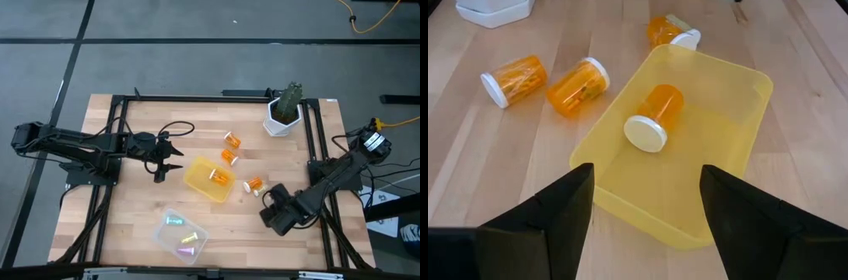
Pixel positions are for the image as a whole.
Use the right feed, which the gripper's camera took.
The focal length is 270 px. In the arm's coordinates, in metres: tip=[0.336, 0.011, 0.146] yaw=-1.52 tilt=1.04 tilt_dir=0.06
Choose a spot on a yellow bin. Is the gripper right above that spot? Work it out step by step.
Yellow bin: at (722, 137)
Going straight down, the gripper lands at: (638, 271)
Error right in the picture: about 0.100 m
Error up in the picture: about 0.137 m
Picture right, in the arm's axes = (cos(yaw), sin(yaw)) = (cos(-1.52), sin(-1.52)) = (0.051, -0.999)
Picture up, in the arm's axes = (-sin(yaw), cos(yaw)) = (0.999, 0.051)
Move = error right * picture right + error up * picture up = 0.100 * (0.051, -0.999) + 0.137 * (0.999, 0.051) = (0.142, -0.093) m
Target = tip + move = (0.336, 0.011) + (0.142, -0.093) = (0.478, -0.082) m
Distance to move = sqrt(0.142^2 + (-0.093)^2) = 0.170 m
Lined up (within 0.02 m)? 0.170 >= 0.02, so no
